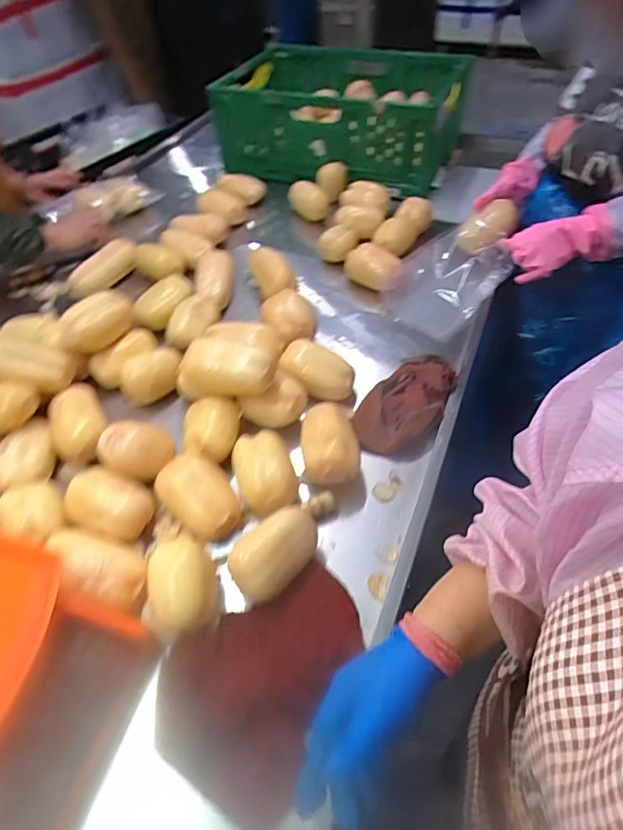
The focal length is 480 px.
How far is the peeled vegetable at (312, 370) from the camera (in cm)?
81.2
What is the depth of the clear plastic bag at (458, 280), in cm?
97.9
